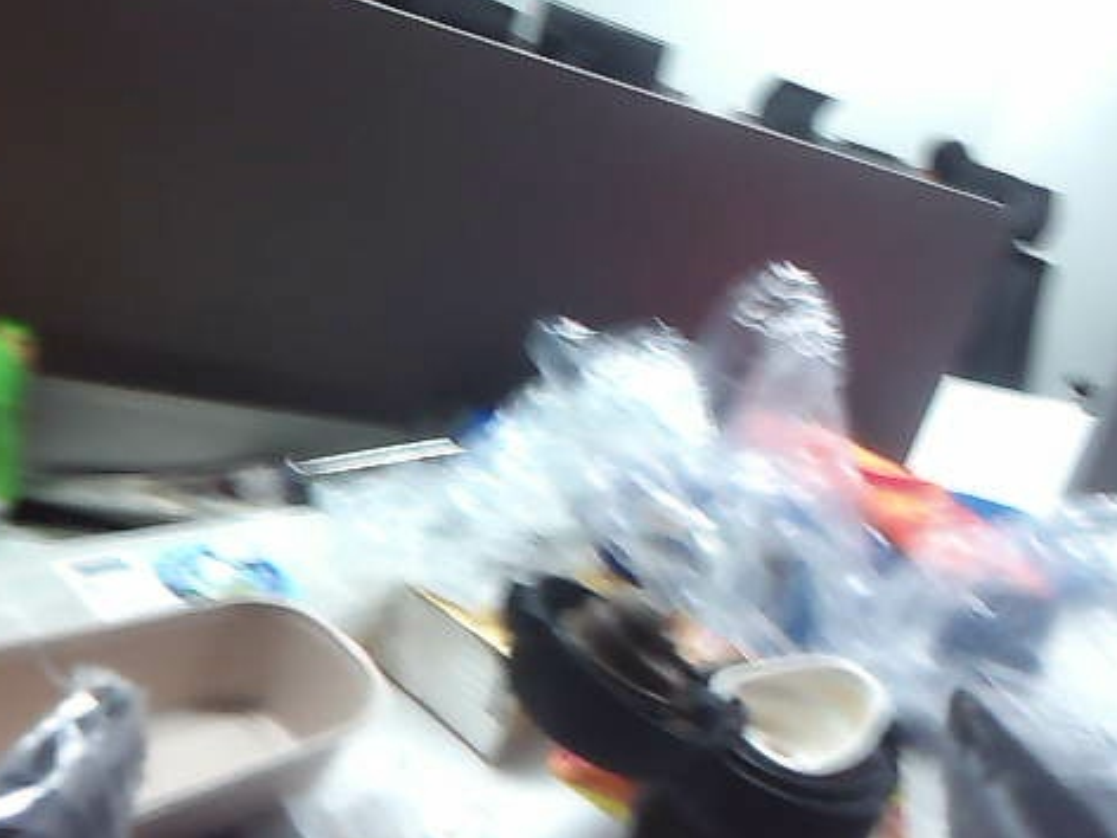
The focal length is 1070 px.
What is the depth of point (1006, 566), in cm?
62.3
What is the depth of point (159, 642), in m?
0.491
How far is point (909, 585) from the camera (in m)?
0.619
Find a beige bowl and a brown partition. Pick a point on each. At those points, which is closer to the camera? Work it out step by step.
Beige bowl: pixel (235, 735), depth ≈ 50.5 cm
Brown partition: pixel (424, 204), depth ≈ 77.6 cm
Depths: 50.5 < 77.6
Closer: beige bowl
